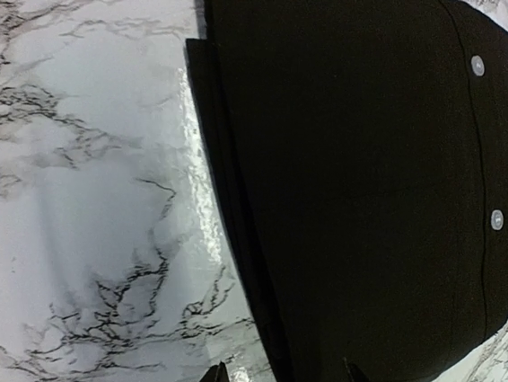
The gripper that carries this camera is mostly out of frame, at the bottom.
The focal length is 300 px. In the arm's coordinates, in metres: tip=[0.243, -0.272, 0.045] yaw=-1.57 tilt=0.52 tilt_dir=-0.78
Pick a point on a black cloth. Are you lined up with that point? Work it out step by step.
Black cloth: at (366, 156)
Spot straight below the gripper: (252, 337)
Gap right in the image ≈ 0.058 m
Gap up in the image ≈ 0.080 m
Image right, in the arm's axes = (cos(yaw), sin(yaw)) = (cos(-1.57), sin(-1.57)) = (0.001, -1.000)
Image up, in the arm's axes = (-sin(yaw), cos(yaw)) = (1.000, 0.001)
Move = gap right · image right + gap up · image up = 0.058 · (0.001, -1.000) + 0.080 · (1.000, 0.001) = (0.080, -0.058) m
Goal = tip + move = (0.243, -0.272) + (0.080, -0.058) = (0.323, -0.330) m
Length of the move = √(0.080² + (-0.058)²) = 0.099 m
Lined up (within 0.02 m)? 0.099 ≥ 0.02, so no
